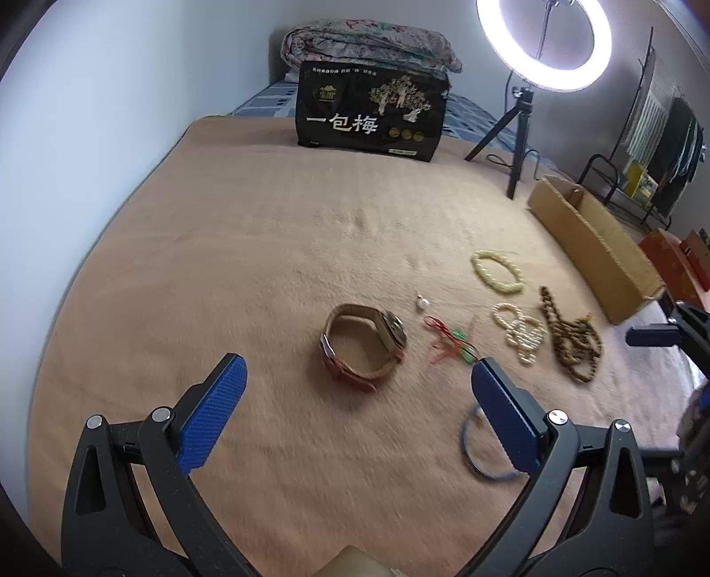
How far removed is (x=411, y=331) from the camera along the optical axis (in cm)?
20.9

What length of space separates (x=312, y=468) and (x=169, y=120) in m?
0.53

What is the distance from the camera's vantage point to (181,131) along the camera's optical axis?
383mm

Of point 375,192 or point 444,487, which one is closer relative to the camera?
point 444,487

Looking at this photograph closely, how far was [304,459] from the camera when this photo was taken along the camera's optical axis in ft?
0.46

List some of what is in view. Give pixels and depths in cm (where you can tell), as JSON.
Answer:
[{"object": "blue bangle", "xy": [475, 448]}, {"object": "red-strap watch", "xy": [362, 344], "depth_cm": 19.5}, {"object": "red-and-green cord charm", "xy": [448, 344]}, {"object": "pale green bead bracelet", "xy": [496, 270]}, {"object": "open cardboard box", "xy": [590, 244]}, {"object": "tripod", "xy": [522, 108], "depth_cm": 33.4}]

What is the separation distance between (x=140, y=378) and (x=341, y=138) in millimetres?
413

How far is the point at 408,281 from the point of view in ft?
0.79

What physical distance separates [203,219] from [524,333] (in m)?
0.34

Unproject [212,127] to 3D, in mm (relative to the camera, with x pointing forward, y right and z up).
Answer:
(414, -276, 296)

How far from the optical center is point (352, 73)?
12.78 inches

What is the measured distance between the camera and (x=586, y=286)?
27.5 cm

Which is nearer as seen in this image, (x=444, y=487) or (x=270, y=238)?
(x=444, y=487)

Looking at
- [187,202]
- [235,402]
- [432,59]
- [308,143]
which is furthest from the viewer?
[432,59]

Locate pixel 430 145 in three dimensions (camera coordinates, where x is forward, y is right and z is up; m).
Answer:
(0.403, 0.124, 0.224)

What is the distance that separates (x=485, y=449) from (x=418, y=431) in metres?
0.06

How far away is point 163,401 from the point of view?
14.3 centimetres

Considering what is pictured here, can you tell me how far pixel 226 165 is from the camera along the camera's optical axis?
339 mm
